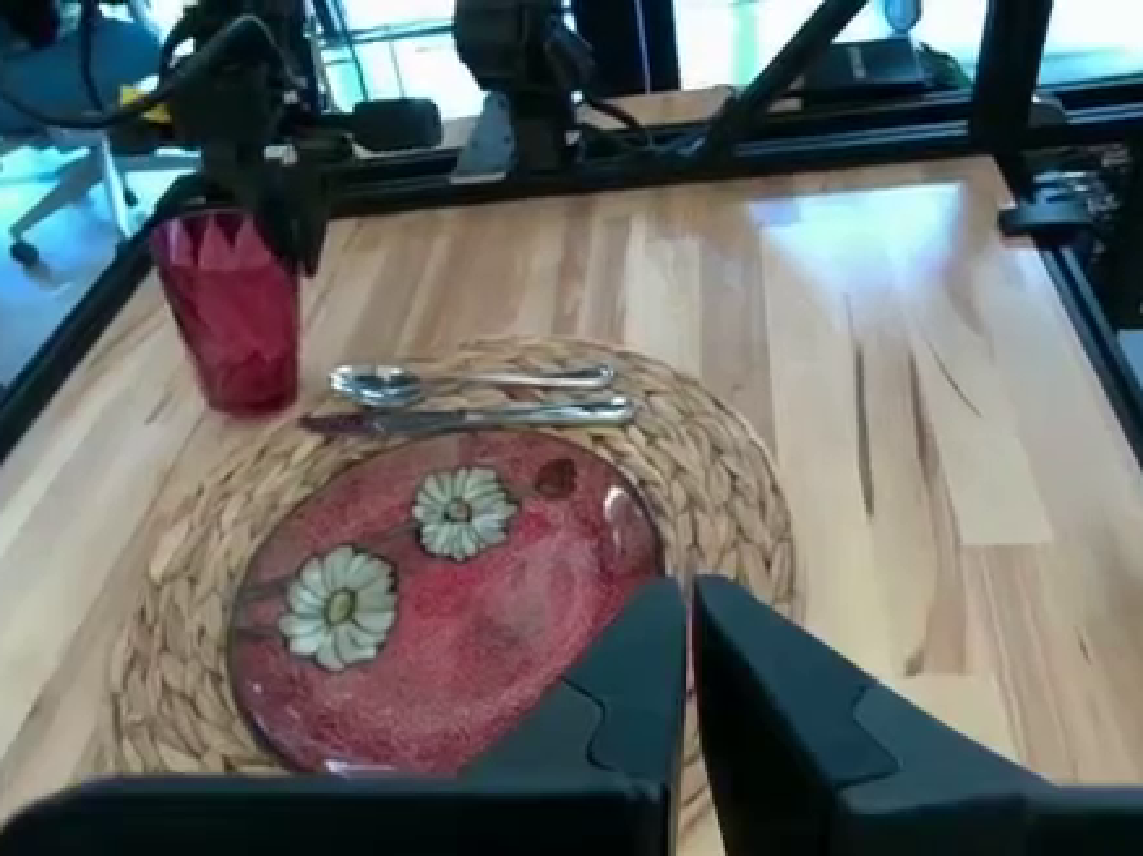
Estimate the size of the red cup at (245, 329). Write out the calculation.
Actual size ≈ 13.5 cm
Edges: (207, 213), (272, 408)
Size in pixels = sqrt((272 - 207)^2 + (408 - 213)^2) = 206 px
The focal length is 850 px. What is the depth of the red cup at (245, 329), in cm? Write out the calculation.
Depth = focal length * actual size / size in pixels = 850 * 13.5 / 206 = 55.7 cm
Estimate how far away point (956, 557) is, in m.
0.436
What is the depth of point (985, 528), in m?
0.447
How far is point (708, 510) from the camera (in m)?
0.474
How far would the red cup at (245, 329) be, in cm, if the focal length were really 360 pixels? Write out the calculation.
Depth = focal length * actual size / size in pixels = 360 * 13.5 / 206 = 23.6 cm
